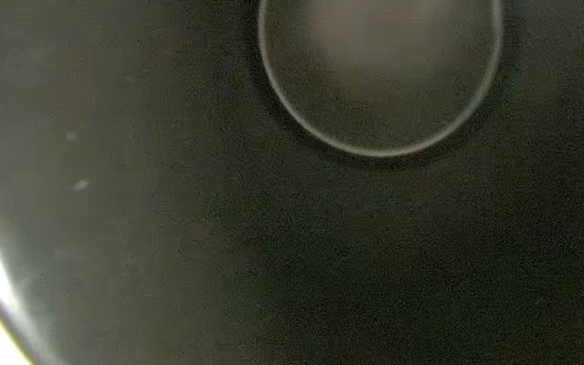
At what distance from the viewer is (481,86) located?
118 millimetres

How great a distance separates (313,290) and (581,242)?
53 millimetres

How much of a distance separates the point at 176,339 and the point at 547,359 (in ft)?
0.193

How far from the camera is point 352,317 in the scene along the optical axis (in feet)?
0.300

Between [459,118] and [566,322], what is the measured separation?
63 millimetres

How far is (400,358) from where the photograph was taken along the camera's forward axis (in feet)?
0.272

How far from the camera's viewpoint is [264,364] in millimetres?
80

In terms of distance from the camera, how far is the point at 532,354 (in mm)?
72

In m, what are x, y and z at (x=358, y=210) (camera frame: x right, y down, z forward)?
(0.018, 0.006, 0.116)

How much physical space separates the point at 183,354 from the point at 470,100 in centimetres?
9.3

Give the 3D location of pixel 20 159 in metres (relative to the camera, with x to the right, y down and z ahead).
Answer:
(-0.041, -0.004, 0.073)

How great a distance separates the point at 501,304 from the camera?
0.273 feet

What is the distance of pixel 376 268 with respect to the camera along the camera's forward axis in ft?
0.334

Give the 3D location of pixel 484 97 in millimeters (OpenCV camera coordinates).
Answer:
(55, -23, 118)

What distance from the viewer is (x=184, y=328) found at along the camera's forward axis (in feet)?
0.264

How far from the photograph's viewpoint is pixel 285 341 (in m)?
0.084
